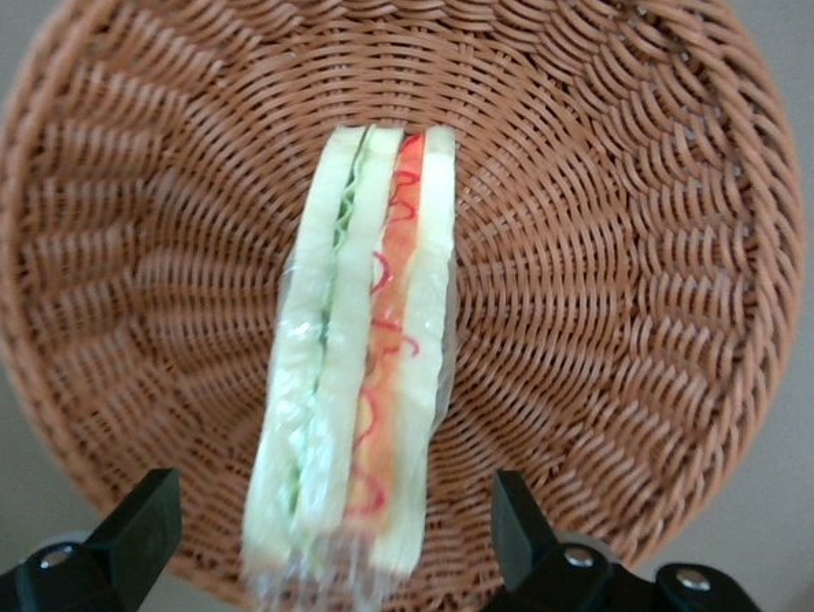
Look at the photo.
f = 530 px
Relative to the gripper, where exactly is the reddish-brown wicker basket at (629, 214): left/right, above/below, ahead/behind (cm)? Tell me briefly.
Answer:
Roughly 11.8cm to the right, 8.0cm up and 7.2cm forward.
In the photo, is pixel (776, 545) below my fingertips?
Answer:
Yes.
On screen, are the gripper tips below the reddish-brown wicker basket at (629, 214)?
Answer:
Yes.
